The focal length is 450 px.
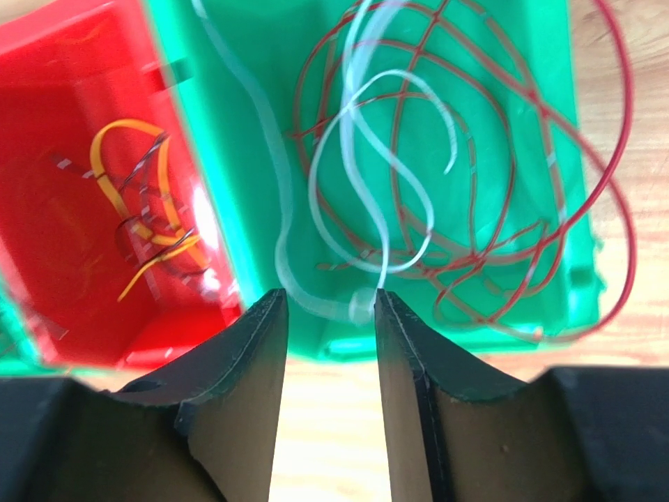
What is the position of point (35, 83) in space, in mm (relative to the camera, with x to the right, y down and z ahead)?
(-141, -79, 209)

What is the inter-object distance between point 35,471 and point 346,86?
0.665ft

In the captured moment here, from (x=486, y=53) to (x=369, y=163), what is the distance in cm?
7.0

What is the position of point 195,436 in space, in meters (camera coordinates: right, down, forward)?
(-0.017, 0.022, 0.053)

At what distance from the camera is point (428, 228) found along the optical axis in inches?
8.82

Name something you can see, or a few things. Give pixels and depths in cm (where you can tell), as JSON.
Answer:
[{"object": "whitish cable", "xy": [351, 157]}, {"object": "red bin", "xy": [16, 157], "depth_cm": 20.9}]

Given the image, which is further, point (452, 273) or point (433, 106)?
point (452, 273)

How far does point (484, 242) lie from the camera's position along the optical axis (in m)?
0.219

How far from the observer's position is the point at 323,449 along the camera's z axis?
296 mm

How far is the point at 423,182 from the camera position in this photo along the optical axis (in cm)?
21.7

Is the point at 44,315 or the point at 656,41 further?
the point at 44,315

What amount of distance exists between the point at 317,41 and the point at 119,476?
0.201 meters

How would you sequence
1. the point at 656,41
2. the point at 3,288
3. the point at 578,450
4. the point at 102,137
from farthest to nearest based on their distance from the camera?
the point at 102,137 > the point at 3,288 > the point at 656,41 > the point at 578,450

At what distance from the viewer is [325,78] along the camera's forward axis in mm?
210

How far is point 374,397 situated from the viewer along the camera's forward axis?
270 millimetres

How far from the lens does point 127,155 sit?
0.251 m

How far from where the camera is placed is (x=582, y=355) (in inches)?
8.96

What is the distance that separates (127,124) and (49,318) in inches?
4.30
